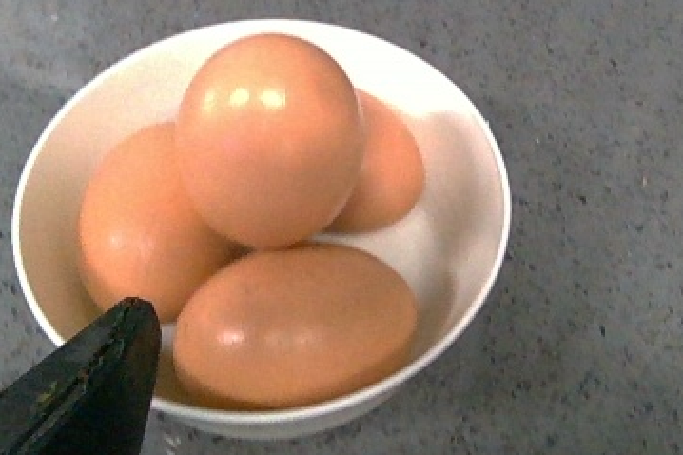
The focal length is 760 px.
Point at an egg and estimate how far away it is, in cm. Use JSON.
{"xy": [297, 326], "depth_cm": 16.3}
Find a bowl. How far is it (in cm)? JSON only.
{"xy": [449, 244], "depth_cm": 20.6}
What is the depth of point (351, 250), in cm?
18.2
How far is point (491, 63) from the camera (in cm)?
28.6
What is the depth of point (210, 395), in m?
0.16
